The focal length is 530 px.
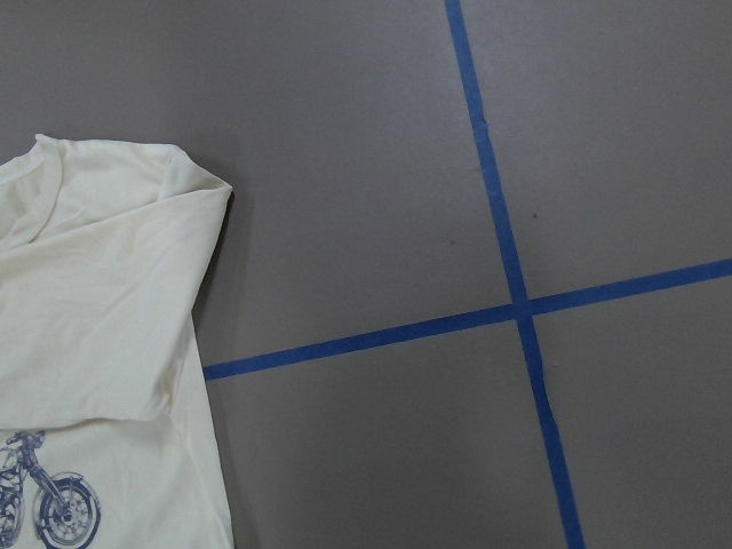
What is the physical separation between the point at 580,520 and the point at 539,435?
0.175ft

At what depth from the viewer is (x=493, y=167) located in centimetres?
34.8

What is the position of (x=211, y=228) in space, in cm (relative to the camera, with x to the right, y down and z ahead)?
(-10.6, -3.0, 36.0)

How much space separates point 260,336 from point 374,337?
0.079m

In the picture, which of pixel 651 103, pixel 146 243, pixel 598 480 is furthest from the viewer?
pixel 146 243

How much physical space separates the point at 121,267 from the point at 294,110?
0.544 feet

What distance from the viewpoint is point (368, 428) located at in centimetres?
34.0

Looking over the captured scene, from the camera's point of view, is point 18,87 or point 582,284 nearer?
point 582,284

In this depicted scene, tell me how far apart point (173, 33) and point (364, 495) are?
0.362m

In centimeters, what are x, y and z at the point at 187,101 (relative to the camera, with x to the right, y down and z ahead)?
(-13.4, -12.8, 39.4)

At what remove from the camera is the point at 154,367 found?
0.348 m

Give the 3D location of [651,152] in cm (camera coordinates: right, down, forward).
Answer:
(17.8, -7.5, 33.2)

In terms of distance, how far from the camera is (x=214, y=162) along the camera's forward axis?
15.08 inches

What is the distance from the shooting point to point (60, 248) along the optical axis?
38.6 cm

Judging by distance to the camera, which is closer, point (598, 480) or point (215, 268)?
point (598, 480)

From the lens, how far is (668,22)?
1.116 feet

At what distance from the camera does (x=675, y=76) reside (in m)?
0.335

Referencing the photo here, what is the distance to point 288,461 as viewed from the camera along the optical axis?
1.134 feet

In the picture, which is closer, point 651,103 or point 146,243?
point 651,103

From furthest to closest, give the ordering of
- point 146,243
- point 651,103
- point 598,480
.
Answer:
point 146,243, point 651,103, point 598,480

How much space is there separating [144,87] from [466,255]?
10.77 inches

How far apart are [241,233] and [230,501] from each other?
180 mm

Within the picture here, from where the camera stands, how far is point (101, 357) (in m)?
0.364
